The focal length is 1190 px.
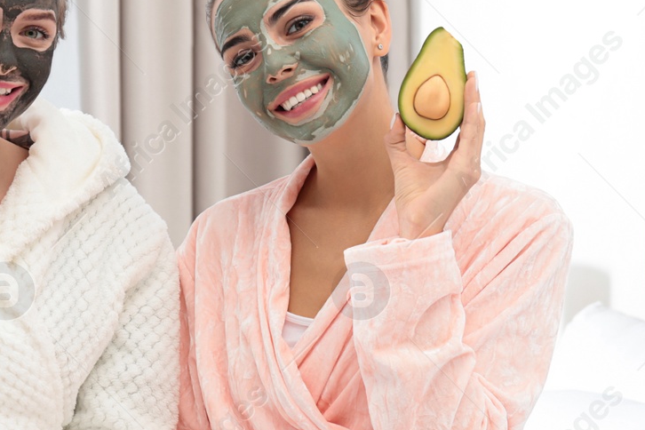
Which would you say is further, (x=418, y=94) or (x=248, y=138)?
(x=248, y=138)

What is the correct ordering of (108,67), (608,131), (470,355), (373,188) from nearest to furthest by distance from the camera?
(470,355)
(373,188)
(608,131)
(108,67)

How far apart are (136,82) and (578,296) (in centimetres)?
129

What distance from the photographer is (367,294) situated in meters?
1.33

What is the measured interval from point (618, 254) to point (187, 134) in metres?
1.23

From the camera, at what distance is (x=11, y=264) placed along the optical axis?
4.78 feet

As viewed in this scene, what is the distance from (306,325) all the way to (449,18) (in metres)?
1.84

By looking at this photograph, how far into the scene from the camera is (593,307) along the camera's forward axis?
251 centimetres

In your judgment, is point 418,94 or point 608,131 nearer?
point 418,94

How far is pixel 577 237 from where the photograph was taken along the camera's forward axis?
9.19ft

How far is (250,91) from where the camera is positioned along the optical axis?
1.45m

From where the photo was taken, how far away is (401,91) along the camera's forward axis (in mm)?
1389

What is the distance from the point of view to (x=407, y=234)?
1357 mm

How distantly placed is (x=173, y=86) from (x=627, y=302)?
4.41 feet

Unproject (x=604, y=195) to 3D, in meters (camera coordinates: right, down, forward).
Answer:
(0.60, -0.05, 2.66)

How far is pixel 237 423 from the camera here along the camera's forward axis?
1.49m

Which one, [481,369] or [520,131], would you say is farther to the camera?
[520,131]

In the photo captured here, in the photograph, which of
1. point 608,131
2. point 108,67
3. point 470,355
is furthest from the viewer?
point 108,67

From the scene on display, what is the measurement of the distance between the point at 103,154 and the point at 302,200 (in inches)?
11.2

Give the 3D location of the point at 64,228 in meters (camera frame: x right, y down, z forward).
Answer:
(-0.33, 0.02, 1.52)

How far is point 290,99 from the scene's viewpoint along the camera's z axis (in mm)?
1444

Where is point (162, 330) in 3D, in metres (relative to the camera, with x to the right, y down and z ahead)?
(-0.20, 0.15, 1.51)

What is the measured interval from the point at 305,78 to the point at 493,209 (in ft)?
0.90
